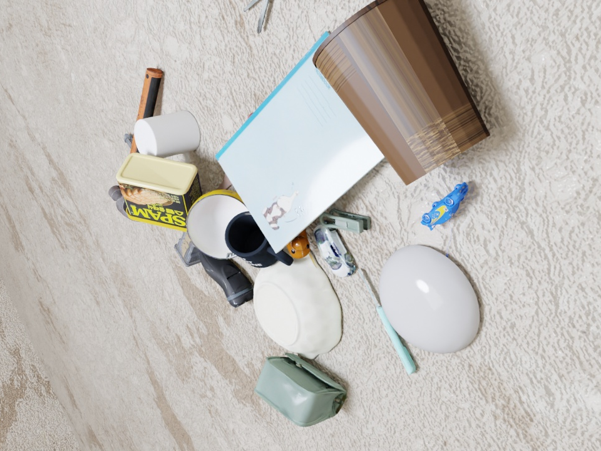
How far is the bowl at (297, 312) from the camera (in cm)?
93.8
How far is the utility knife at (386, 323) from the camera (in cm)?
81.1
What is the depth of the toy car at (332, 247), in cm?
84.0
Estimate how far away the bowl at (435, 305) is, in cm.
73.3
